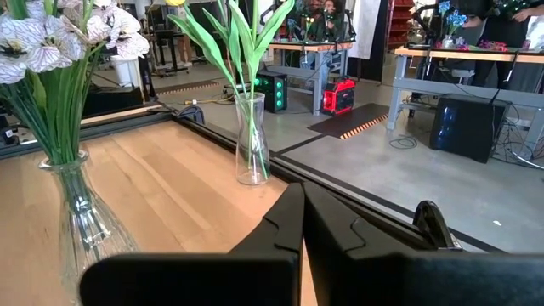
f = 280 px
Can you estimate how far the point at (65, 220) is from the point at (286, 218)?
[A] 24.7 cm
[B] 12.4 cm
[A] 24.7 cm
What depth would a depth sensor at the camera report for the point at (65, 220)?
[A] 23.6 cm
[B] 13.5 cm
[A] 23.6 cm
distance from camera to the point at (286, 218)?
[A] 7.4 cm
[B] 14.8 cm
[A] 7.4 cm
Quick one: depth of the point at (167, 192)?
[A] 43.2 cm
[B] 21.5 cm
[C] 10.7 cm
[A] 43.2 cm
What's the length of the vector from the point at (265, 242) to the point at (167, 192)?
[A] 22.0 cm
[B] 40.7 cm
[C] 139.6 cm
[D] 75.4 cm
[B] 40.7 cm
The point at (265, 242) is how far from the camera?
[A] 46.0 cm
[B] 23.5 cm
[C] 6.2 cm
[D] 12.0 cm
[C] 6.2 cm
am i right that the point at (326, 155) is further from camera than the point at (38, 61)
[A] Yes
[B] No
[A] Yes
